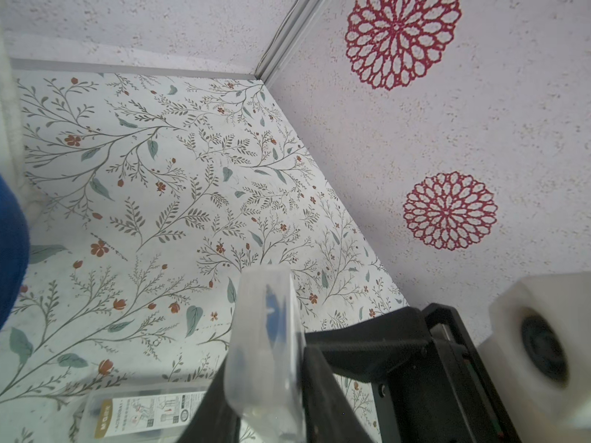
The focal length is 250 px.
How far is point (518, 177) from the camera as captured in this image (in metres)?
0.49

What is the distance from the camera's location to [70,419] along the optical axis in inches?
7.34

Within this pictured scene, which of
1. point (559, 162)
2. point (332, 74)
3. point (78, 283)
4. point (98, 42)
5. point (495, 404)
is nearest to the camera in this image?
point (495, 404)

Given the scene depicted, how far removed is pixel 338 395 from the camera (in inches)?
2.70

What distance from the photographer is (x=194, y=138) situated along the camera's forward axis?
0.39 meters

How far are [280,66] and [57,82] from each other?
1.564 feet

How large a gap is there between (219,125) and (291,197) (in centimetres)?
18.0

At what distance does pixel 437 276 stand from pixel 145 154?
26.21 inches

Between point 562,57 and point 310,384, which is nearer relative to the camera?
point 310,384

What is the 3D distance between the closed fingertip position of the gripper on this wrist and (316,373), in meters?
0.02

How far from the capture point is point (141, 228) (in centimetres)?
28.0

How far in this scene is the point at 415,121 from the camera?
0.54 metres

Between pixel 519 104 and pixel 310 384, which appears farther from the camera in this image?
pixel 519 104

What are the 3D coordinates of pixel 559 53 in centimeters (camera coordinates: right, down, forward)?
(40.5, -24.3, 41.0)

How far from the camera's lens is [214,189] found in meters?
0.37

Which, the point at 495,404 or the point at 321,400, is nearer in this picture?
the point at 321,400

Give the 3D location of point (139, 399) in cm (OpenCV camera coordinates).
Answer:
(-14.4, 15.3, 21.8)

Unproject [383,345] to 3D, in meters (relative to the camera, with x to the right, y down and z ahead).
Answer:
(0.046, 0.062, 0.135)

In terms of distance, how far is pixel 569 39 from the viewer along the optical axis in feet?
1.31

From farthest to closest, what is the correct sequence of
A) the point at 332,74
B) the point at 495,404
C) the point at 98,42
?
1. the point at 332,74
2. the point at 98,42
3. the point at 495,404

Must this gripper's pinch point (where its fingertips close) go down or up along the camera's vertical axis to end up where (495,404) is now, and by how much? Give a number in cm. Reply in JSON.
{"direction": "down", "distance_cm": 3.0}

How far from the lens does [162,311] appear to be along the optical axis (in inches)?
10.22

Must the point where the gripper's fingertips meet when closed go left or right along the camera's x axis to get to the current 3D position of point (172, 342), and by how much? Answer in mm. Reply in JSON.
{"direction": "left", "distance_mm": 124}

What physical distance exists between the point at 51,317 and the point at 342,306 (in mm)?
387

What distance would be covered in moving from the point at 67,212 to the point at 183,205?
0.397 ft

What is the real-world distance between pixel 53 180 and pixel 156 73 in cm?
25.0

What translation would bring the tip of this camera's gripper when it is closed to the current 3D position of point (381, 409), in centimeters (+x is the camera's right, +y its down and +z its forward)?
(5.6, 5.3, 5.4)
